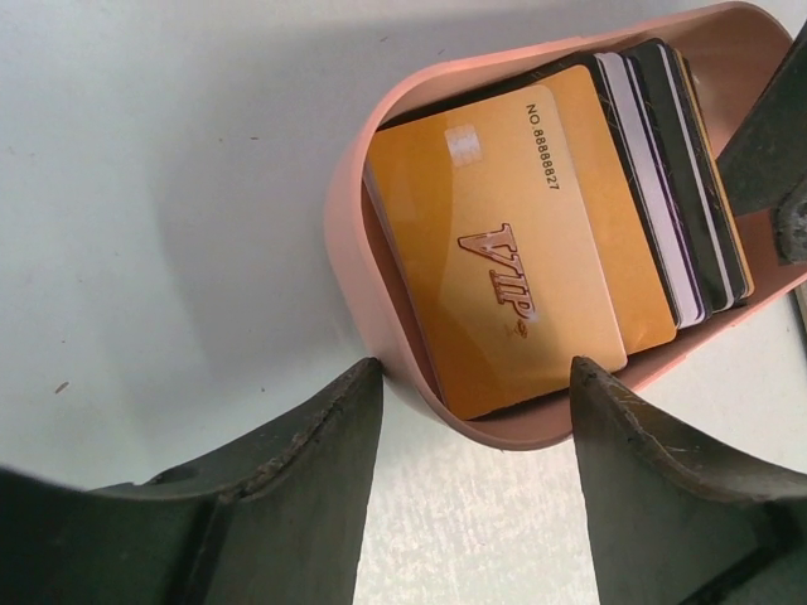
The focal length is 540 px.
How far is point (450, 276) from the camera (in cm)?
15.5
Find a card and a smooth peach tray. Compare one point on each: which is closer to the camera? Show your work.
Card: pixel (472, 183), depth ~ 15.4 cm
Smooth peach tray: pixel (728, 37), depth ~ 19.8 cm
Depths: 15.4 < 19.8
Closer: card
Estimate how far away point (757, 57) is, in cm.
20.4
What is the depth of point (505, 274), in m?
0.16
